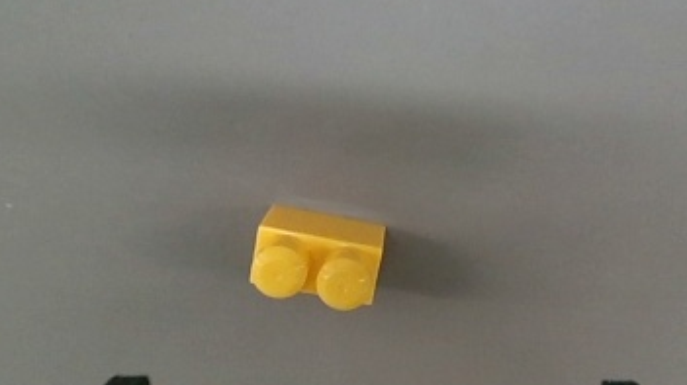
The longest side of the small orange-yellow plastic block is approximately 6.1 centimetres.
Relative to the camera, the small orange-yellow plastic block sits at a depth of 37.3 centimetres.
